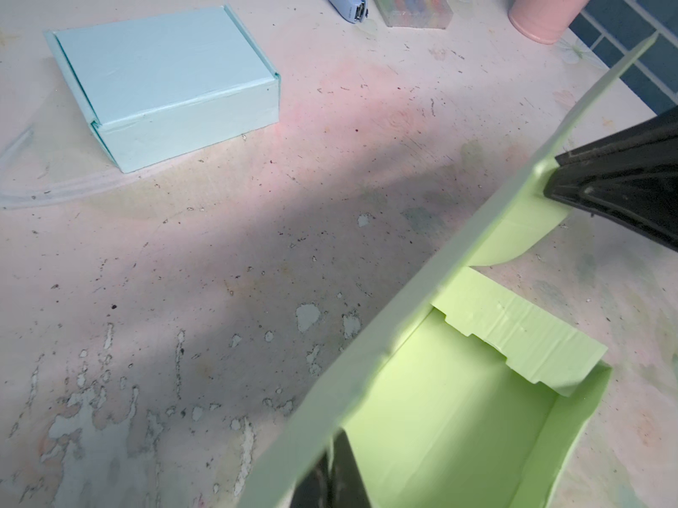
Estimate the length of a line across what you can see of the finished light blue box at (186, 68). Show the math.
Physical span ≈ 15.3 cm
Edge pixels: (78, 105), (257, 45)
Span in the image = sqrt((257 - 78)^2 + (105 - 45)^2) = 189 px
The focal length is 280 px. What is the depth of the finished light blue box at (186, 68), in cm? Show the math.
Depth = focal length * physical span / span in the image = 280 * 15.3 / 189 = 22.7 cm
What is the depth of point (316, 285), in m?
0.23
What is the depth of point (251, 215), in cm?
24.7
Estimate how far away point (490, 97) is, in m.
0.38
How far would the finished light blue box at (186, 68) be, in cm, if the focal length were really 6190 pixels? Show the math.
Depth = focal length * physical span / span in the image = 6190 * 15.3 / 189 = 501.1 cm
